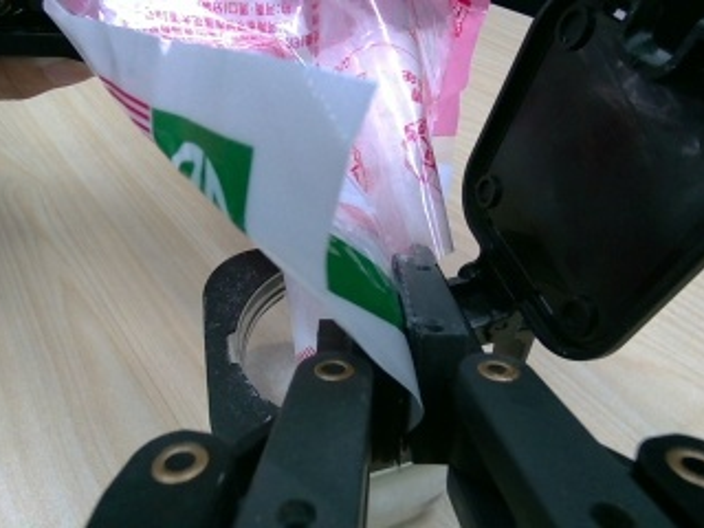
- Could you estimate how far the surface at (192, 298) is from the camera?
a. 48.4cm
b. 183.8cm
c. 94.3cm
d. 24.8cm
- d.
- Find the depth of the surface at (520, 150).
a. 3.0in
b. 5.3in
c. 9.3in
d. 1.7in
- b.
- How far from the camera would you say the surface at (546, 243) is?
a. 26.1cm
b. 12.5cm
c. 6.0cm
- b.
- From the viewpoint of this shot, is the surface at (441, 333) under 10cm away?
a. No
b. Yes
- b.
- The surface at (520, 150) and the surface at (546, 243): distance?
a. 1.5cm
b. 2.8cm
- b.
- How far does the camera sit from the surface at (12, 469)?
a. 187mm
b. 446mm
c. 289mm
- a.
